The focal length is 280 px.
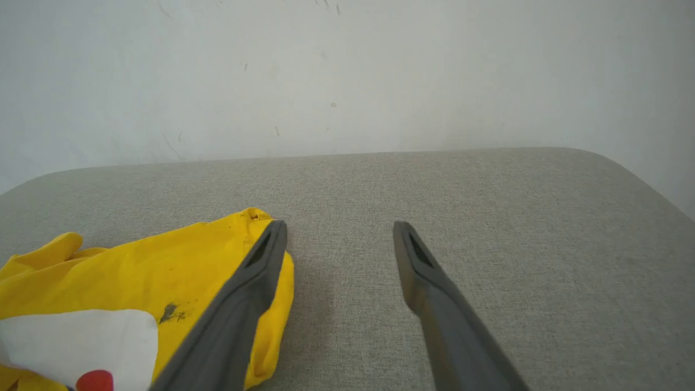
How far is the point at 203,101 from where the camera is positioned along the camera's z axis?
553 mm

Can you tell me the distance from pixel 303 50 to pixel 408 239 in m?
0.477

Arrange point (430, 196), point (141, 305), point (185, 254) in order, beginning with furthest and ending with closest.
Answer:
1. point (430, 196)
2. point (185, 254)
3. point (141, 305)

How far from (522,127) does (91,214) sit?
28.17 inches

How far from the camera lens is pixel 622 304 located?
0.215 m

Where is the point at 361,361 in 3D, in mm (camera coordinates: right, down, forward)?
(9, 116, 195)

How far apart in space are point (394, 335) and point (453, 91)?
444 mm

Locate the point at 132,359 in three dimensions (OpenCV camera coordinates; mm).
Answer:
(-127, 97, 158)

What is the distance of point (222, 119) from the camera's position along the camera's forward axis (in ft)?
1.888

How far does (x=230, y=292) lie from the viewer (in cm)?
7.4

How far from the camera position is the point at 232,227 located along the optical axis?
26.3 cm

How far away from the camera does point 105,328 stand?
0.170m

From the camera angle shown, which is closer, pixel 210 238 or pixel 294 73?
pixel 210 238

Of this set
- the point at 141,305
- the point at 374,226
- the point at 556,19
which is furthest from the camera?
the point at 556,19

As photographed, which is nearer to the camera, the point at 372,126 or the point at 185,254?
the point at 185,254

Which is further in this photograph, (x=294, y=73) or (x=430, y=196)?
(x=294, y=73)

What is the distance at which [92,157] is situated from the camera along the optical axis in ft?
2.210

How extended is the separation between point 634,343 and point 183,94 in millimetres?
713

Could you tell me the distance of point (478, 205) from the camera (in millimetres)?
315

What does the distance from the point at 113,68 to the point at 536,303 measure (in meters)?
0.762

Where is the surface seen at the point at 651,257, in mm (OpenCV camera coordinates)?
(280, 57, 250)

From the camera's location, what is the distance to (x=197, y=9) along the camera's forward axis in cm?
45.1

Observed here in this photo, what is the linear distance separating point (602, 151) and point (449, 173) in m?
0.409
